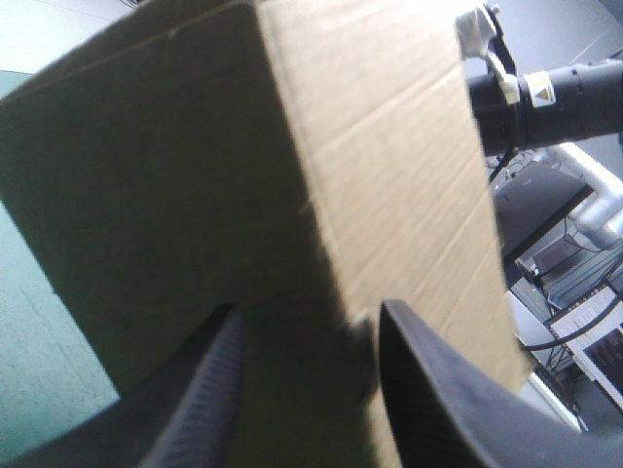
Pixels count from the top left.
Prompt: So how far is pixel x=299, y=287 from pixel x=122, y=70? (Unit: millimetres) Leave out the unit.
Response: 65

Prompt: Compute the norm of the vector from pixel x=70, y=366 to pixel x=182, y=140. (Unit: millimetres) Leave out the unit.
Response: 333

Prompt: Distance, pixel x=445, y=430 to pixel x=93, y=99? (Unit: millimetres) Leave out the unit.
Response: 106

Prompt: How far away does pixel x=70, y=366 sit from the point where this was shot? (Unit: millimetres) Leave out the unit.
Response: 376

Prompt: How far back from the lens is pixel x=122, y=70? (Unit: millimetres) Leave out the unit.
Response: 113

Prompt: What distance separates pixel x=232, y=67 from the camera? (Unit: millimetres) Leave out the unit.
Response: 101

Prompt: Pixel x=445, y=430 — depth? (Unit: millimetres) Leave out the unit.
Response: 71

